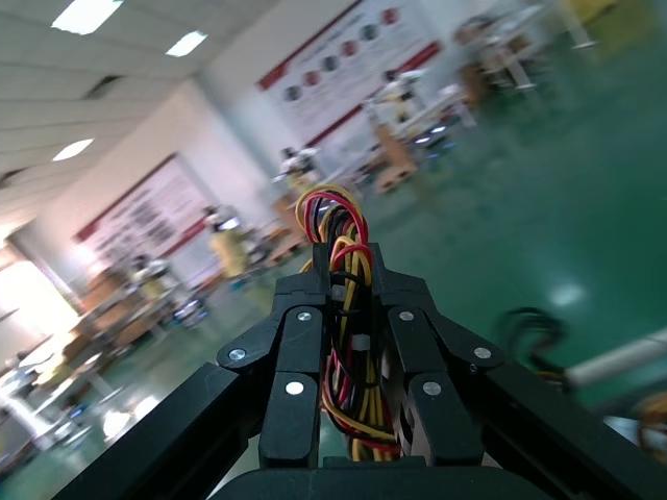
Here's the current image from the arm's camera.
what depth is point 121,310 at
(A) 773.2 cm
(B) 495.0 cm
(A) 773.2 cm
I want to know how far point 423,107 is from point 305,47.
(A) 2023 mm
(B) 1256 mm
(A) 2023 mm
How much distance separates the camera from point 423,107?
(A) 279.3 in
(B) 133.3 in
(A) 279.3 in
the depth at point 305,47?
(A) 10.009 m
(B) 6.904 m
(B) 6.904 m
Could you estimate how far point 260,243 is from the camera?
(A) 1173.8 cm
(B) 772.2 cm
(B) 772.2 cm
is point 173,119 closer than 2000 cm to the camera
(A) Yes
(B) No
(A) Yes
